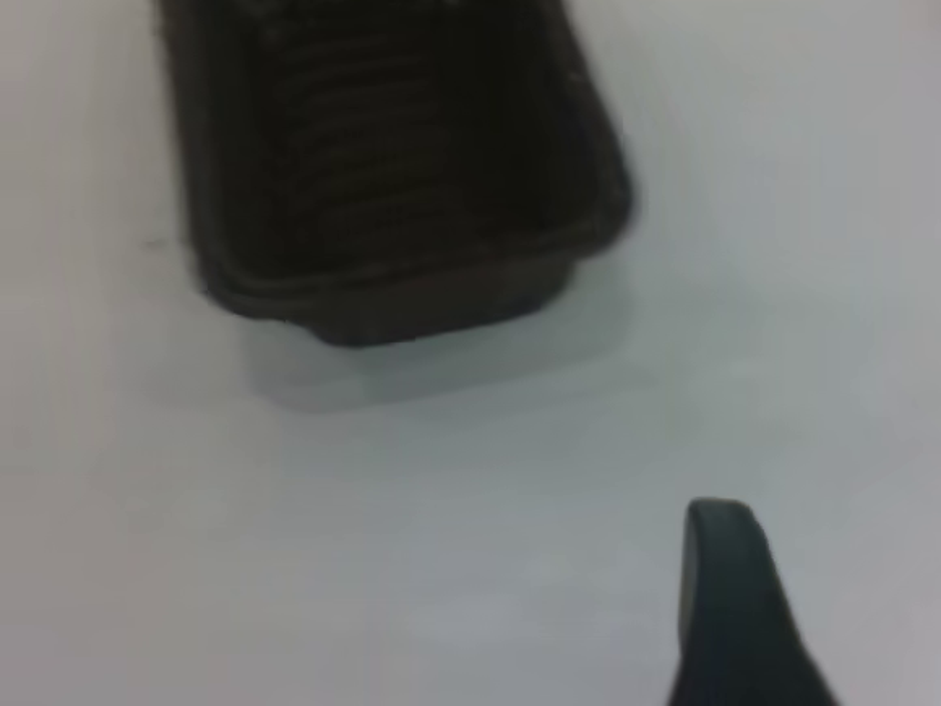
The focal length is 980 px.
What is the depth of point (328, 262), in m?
0.51
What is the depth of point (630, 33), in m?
0.63
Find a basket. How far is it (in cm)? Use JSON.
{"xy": [406, 171], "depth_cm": 53.9}
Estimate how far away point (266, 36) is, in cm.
57.3
